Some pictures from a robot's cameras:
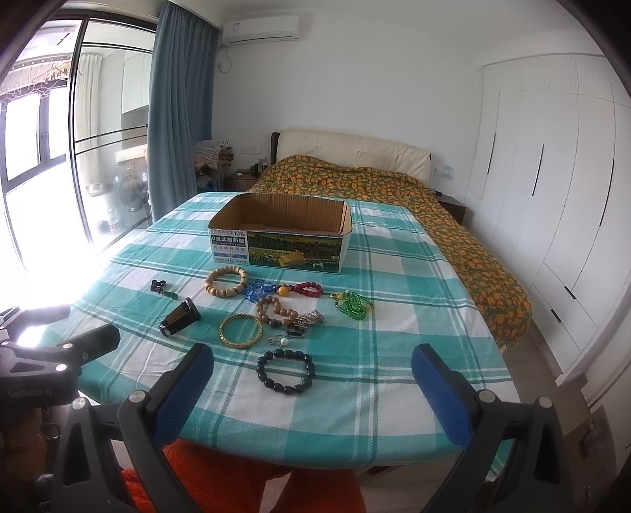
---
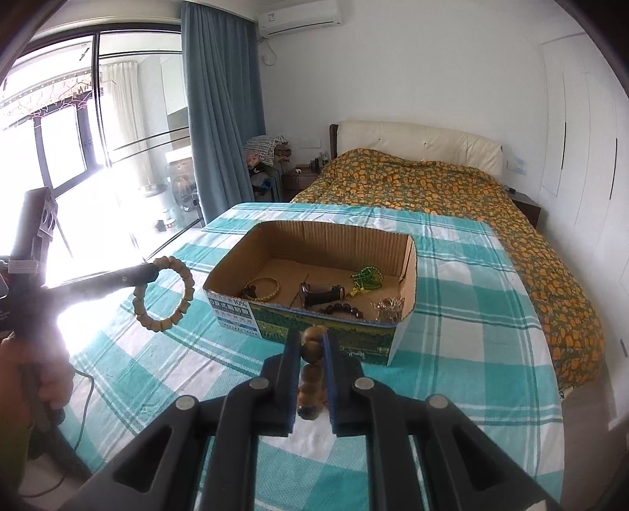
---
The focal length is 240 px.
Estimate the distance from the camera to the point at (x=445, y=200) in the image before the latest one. 2.33 metres.
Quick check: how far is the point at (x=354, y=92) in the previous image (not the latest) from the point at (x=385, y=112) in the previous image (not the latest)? 0.40 metres.
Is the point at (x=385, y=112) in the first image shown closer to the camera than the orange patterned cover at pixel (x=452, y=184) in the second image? No.
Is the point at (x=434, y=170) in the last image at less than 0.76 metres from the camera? No.
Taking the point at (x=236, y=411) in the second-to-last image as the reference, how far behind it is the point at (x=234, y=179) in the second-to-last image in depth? 2.24 metres.
